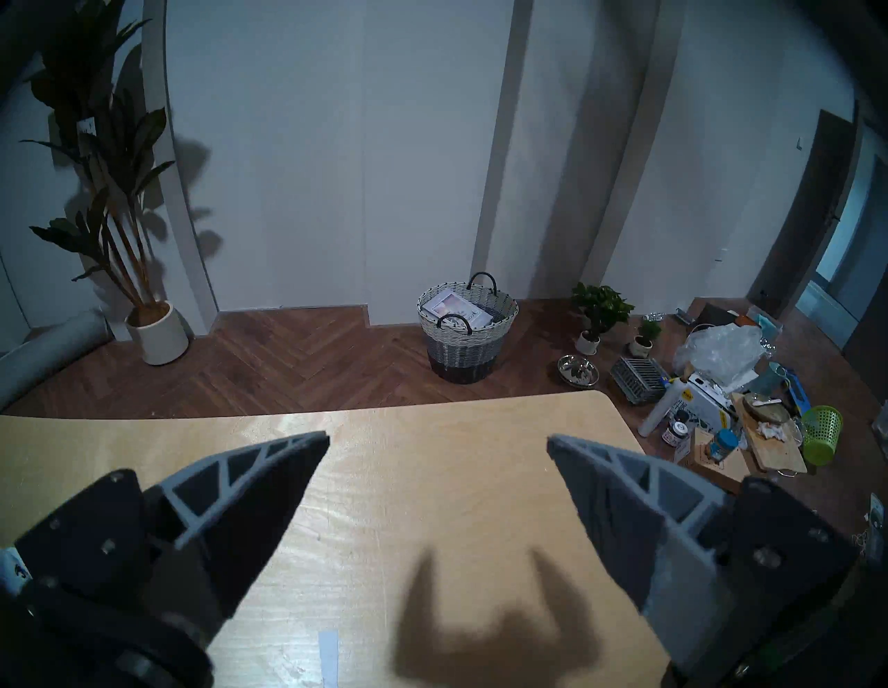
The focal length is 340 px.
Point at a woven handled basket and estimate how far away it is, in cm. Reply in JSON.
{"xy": [463, 352], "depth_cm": 131.4}
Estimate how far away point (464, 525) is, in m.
0.304
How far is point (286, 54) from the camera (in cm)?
106.6
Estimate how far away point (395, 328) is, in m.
1.714
